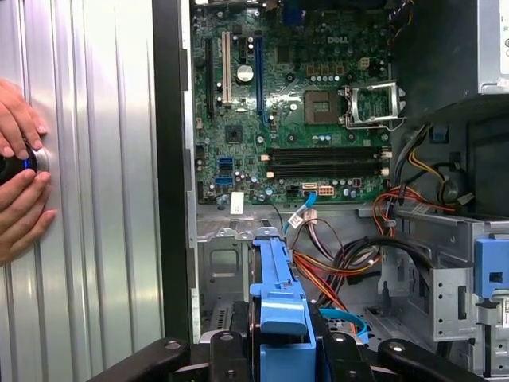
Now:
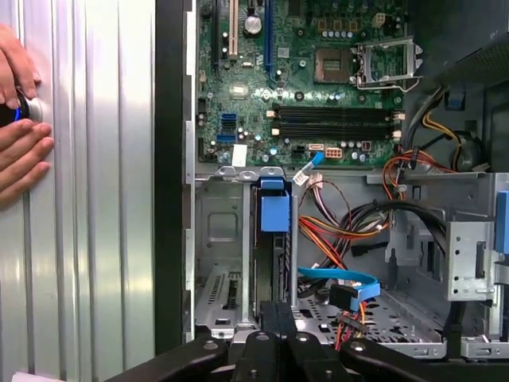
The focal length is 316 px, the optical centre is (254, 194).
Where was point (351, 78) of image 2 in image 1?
[340, 118]
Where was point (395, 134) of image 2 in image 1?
[383, 171]
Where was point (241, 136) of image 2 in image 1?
[238, 179]
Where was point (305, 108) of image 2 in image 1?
[297, 149]
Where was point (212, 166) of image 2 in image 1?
[212, 207]
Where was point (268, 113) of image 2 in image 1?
[262, 157]
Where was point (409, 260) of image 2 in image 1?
[401, 291]
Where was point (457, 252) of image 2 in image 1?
[440, 297]
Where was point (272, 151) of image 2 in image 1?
[268, 192]
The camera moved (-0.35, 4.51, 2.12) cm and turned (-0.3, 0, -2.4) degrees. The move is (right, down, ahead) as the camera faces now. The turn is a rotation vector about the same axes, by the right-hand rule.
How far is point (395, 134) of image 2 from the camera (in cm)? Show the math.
In image 1: (383, 171)
Lens distortion: small
Without the rotation = (383, 171) rotated by (0.3, 0, 2.4) degrees = (384, 175)
Parallax in y = 175 - 134 = 41 px
Pixels from centre = 175 - 194 = -19 px
Depth = (focal length × move down - pixels from centre × move ahead) / parallax = (316 × 4.51 - (-19) × 2.12) / 41 = (1425.16 - (-40.28)) / 41 = 1465.44 / 41 = 35.7 cm
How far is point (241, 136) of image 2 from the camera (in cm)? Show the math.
In image 1: (238, 179)
Lens distortion: small
Without the rotation = (238, 179) rotated by (0.3, 0, 2.4) degrees = (239, 177)
Parallax in y = 177 - 136 = 41 px
Pixels from centre = 177 - 194 = -17 px
Depth = (focal length × move down - pixels from centre × move ahead) / parallax = (316 × 4.51 - (-17) × 2.12) / 41 = (1425.16 - (-36.04)) / 41 = 1461.2 / 41 = 35.6 cm
